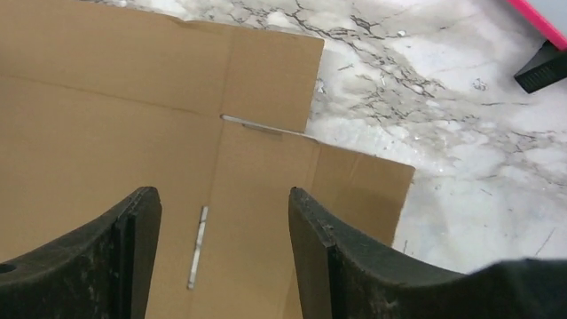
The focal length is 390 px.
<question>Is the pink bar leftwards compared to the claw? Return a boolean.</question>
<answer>False</answer>
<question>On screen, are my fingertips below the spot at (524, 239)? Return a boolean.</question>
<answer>False</answer>
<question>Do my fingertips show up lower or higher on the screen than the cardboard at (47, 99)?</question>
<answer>Lower</answer>
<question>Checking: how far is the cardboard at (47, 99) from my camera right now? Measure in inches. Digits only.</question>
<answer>10.8</answer>
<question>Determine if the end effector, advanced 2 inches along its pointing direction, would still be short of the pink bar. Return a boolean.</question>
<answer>True</answer>
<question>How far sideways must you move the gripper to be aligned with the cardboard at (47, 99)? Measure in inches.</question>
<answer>5.1 left</answer>
